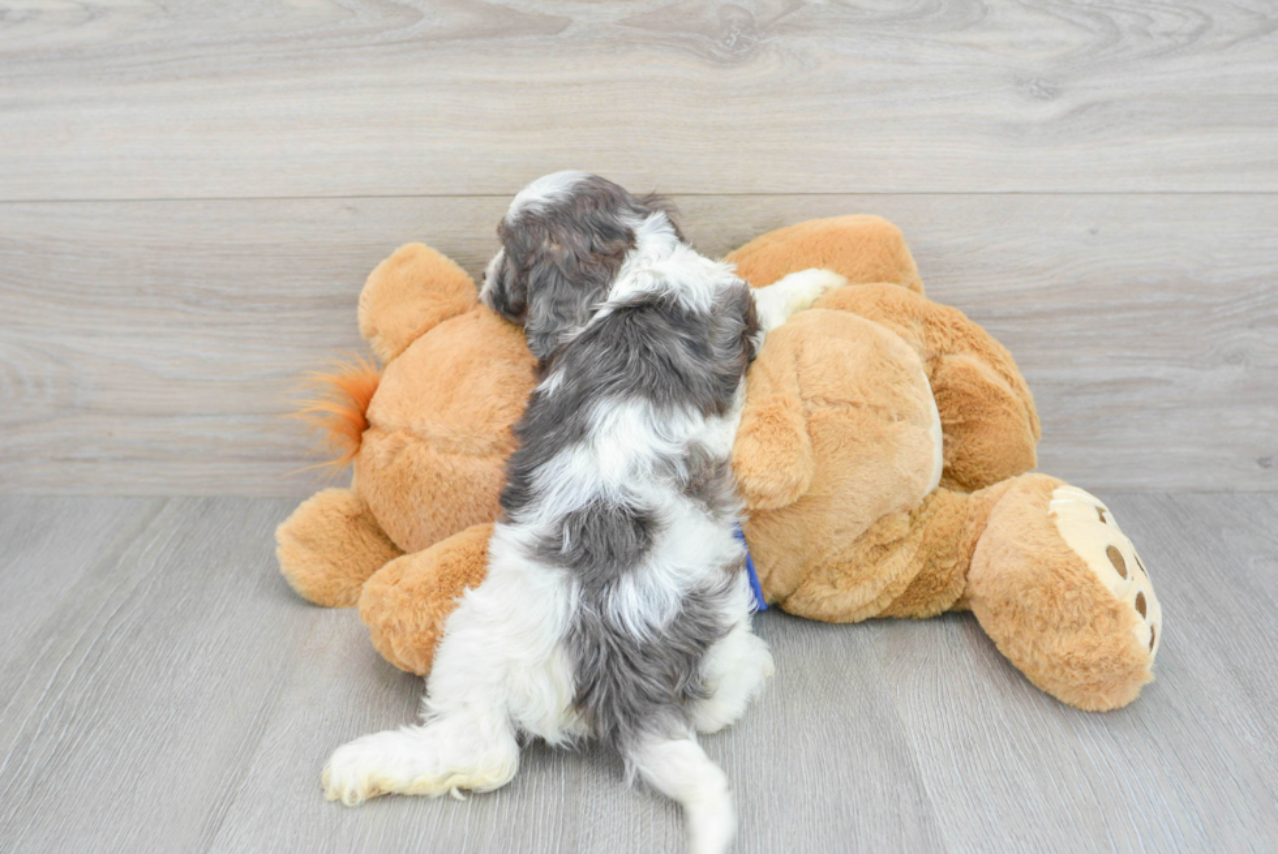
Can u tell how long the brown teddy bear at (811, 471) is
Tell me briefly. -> 430 mm or so.
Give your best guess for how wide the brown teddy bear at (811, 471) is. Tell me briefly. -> roughly 196 mm
